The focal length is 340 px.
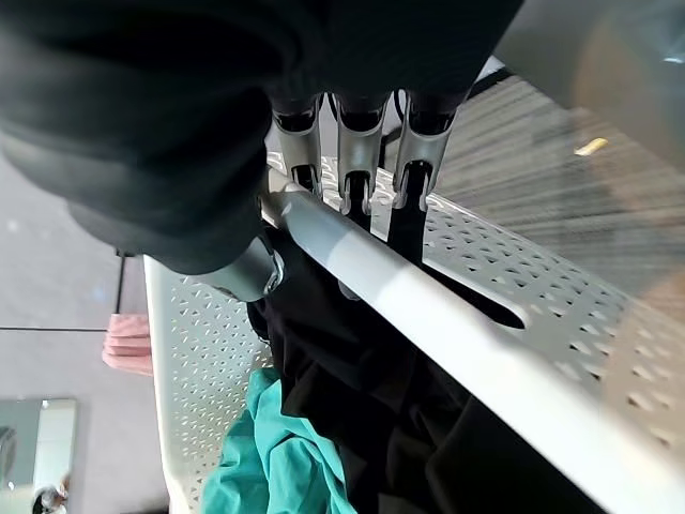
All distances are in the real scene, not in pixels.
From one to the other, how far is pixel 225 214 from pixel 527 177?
3.446 ft

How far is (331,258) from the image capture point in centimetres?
9.3

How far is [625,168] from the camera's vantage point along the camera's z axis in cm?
71.4

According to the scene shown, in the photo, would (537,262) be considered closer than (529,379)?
No

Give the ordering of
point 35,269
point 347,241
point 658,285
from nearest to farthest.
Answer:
point 347,241, point 658,285, point 35,269

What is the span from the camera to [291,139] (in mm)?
116

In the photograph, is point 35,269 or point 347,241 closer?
point 347,241

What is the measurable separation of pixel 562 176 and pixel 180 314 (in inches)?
37.42

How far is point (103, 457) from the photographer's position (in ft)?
2.884

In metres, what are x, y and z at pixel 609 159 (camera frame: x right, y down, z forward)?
(0.624, -0.250, 0.743)

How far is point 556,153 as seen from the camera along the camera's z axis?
0.850 m

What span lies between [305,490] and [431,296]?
206mm

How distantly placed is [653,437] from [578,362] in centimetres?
3.6

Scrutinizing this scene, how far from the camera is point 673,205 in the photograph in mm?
638

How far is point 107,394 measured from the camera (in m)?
0.898

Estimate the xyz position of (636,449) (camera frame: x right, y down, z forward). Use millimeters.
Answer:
(58, 33, 63)

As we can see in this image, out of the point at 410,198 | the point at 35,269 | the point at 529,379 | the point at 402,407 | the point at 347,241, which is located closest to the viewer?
the point at 529,379

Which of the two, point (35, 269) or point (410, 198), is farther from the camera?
point (35, 269)

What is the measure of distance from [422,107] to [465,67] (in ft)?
0.078

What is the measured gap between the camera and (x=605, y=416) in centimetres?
6.4

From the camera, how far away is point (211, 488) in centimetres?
28.5

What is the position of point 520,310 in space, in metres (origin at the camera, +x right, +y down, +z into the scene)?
(0.067, 0.013, 0.118)

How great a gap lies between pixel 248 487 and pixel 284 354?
161 millimetres
